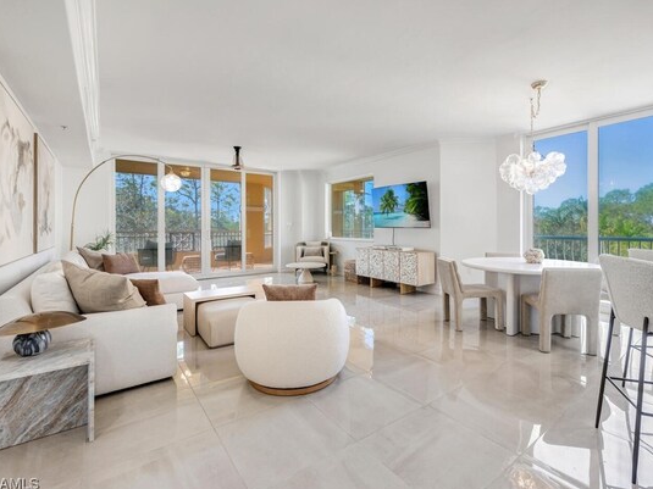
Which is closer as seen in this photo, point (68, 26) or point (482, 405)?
point (68, 26)

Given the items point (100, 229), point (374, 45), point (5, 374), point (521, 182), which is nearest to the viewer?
point (5, 374)

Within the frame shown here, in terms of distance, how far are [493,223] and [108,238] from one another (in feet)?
21.8

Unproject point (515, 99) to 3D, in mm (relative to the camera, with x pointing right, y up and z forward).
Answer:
(2143, 1641, 3530)

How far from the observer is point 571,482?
1473 mm

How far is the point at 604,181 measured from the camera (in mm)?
4194

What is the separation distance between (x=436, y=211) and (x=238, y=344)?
4.19 metres

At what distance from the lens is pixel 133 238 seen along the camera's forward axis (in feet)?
21.9

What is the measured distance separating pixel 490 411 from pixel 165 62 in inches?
145

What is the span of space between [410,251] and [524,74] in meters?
3.25

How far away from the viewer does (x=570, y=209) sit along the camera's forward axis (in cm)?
459

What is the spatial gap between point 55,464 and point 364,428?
1.59 m

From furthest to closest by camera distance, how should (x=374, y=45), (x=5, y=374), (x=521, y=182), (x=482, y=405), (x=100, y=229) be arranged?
1. (x=100, y=229)
2. (x=521, y=182)
3. (x=374, y=45)
4. (x=482, y=405)
5. (x=5, y=374)

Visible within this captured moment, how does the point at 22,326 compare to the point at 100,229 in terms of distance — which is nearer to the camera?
the point at 22,326

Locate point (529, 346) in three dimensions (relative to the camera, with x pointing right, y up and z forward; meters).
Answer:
(1.99, -1.00, 3.10)

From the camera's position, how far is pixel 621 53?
252 centimetres

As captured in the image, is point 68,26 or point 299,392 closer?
point 68,26

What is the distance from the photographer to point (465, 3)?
200 cm

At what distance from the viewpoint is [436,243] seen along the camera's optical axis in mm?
5522

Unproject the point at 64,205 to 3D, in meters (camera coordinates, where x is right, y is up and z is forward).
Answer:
(-4.43, 0.67, 5.82)

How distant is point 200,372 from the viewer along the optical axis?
8.99 ft

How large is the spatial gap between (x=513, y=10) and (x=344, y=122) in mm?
2593

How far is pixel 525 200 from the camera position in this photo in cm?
498
